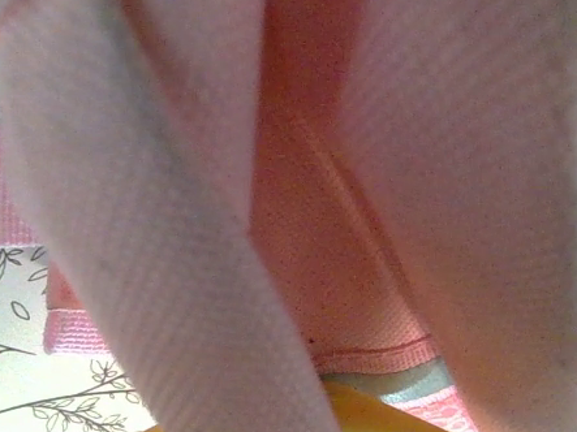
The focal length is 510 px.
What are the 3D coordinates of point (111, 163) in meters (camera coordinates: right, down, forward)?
(-0.025, -0.007, 0.070)

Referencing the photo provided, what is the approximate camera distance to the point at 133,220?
70mm

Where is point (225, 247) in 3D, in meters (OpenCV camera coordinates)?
(-0.009, 0.004, 0.071)

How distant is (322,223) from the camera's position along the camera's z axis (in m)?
0.106

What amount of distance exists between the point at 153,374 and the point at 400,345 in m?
0.059

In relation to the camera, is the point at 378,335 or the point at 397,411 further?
the point at 378,335

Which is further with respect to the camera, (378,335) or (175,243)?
(378,335)

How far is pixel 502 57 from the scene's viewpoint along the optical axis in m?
0.076

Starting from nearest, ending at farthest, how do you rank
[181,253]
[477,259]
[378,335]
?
1. [181,253]
2. [477,259]
3. [378,335]

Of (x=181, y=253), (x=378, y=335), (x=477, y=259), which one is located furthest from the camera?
(x=378, y=335)

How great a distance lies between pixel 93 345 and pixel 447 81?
104mm

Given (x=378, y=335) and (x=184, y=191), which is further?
(x=378, y=335)

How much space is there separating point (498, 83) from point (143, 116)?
2.10 inches

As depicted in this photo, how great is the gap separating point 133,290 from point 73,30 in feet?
0.123

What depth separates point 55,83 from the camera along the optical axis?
0.071 metres

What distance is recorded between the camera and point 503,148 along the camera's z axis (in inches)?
3.18

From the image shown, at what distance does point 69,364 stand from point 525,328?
0.355 feet

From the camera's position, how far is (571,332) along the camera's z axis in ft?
0.283

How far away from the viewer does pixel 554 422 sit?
0.308 feet

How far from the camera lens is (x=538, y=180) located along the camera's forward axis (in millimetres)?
80

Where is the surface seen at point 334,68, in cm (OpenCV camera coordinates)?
(0.8, -2.7, 9.4)

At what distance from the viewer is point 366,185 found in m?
0.099
